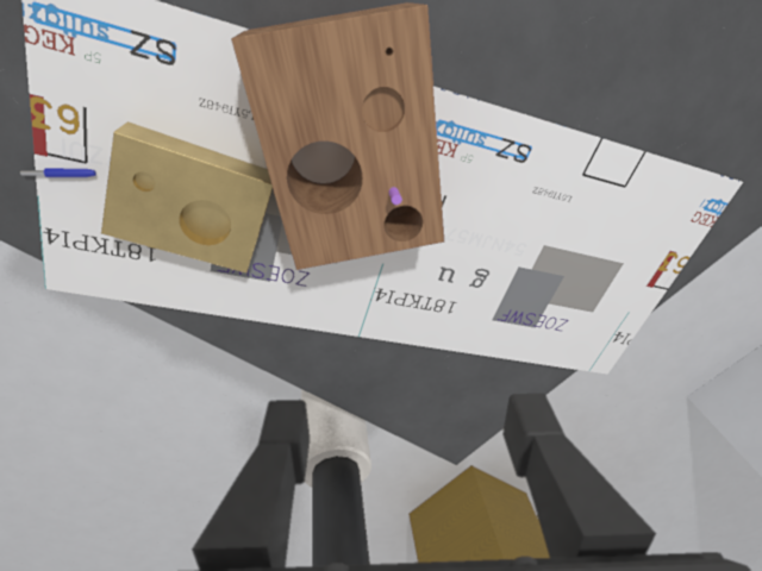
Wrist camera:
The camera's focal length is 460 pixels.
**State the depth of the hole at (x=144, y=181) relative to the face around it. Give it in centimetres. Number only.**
0.6

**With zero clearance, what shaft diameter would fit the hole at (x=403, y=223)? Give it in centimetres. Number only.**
3.1

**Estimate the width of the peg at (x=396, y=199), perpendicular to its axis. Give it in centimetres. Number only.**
0.7

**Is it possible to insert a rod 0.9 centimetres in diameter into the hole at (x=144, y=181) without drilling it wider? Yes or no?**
Yes.

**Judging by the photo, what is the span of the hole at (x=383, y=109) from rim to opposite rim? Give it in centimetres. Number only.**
2.9

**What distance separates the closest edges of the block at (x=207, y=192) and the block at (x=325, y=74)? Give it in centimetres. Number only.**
0.4

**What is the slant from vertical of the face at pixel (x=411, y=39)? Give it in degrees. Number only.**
90

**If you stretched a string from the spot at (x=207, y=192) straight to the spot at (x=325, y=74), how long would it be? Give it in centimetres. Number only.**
13.5

